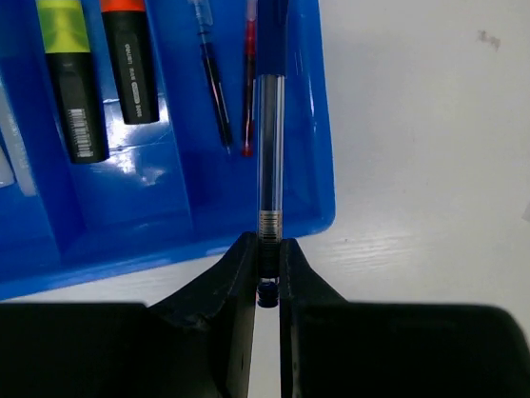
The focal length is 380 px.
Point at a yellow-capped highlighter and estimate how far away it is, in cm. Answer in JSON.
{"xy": [60, 13], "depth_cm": 23.2}
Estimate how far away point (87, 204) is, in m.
0.277
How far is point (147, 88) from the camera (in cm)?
25.6
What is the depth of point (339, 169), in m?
0.326
